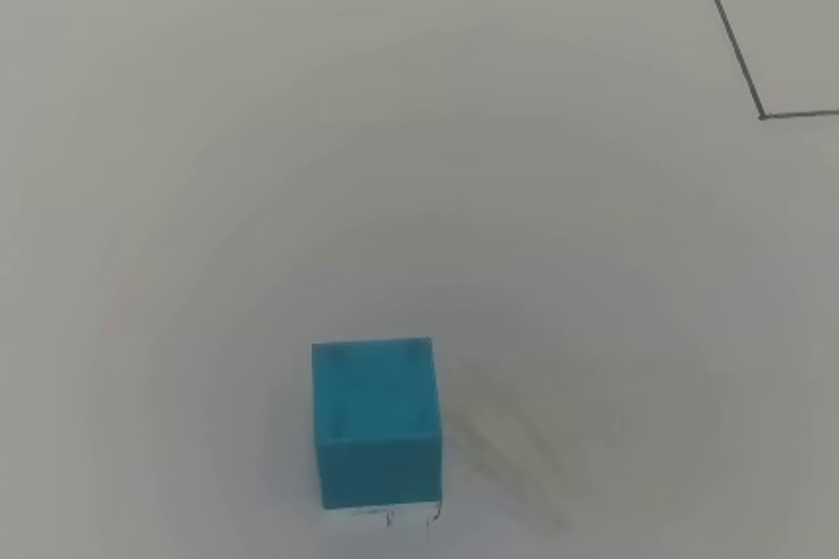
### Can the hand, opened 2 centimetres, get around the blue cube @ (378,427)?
No

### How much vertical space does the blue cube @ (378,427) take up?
Roughly 4.1 centimetres

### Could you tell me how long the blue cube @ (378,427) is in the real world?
Roughly 5.3 centimetres

